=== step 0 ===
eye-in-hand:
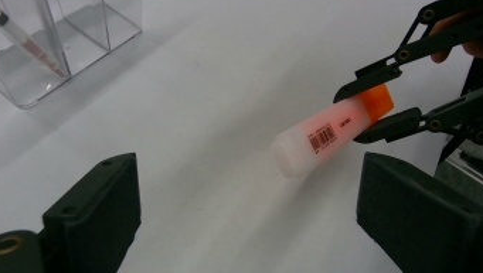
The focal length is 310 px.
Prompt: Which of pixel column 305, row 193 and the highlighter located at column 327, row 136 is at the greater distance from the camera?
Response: It would be pixel column 305, row 193.

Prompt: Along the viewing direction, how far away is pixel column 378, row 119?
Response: 21.0 cm.

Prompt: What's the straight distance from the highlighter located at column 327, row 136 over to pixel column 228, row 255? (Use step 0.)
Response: I get 9.9 cm.

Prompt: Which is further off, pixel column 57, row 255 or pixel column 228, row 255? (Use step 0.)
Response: pixel column 228, row 255

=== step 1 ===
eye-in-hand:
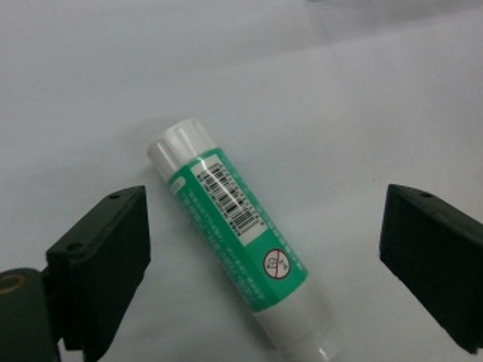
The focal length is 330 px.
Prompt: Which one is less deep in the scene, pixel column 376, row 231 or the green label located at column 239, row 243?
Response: Looks like the green label located at column 239, row 243.

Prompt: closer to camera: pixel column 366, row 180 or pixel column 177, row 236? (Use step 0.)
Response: Pretty sure it's pixel column 366, row 180.

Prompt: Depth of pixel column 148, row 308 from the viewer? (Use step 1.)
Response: Roughly 12.1 cm from the viewpoint.

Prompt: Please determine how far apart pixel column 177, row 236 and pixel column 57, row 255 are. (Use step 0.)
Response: Somewhere around 14.1 cm.

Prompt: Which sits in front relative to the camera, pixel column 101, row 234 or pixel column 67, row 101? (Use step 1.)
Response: Pixel column 101, row 234 is the nearer one.

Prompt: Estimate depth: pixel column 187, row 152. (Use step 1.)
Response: That's 11.3 cm.

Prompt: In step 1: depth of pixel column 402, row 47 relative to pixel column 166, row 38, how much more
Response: Roughly 2.5 cm farther from the camera.

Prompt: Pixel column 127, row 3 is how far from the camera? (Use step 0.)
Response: About 24.2 cm from the camera.

